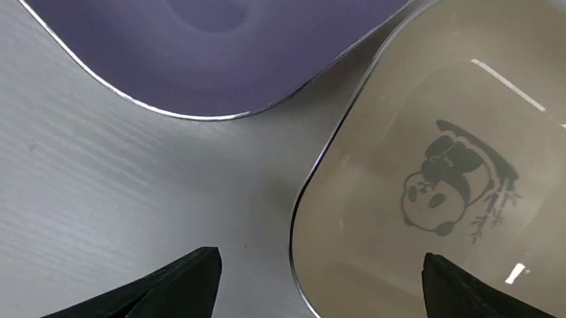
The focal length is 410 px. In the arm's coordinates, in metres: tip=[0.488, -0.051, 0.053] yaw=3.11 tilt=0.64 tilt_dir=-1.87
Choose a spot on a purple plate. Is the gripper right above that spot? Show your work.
Purple plate: pixel (220, 39)
Spot straight below the gripper: (306, 232)
Gap right in the picture: about -0.031 m
Gap up in the picture: about 0.078 m
Picture right, in the arm's axes = (cos(yaw), sin(yaw)) = (cos(3.11), sin(3.11)) = (-1.000, 0.032)
Picture up, in the arm's axes = (-sin(yaw), cos(yaw)) = (-0.032, -1.000)
Move = gap right * picture right + gap up * picture up = -0.031 * (-1.000, 0.032) + 0.078 * (-0.032, -1.000) = (0.029, -0.079) m
Target = tip + move = (0.488, -0.051) + (0.029, -0.079) = (0.517, -0.130) m
Length of the move = sqrt(0.029^2 + (-0.079)^2) = 0.084 m
Lined up (within 0.02 m)? 0.084 >= 0.02, so no
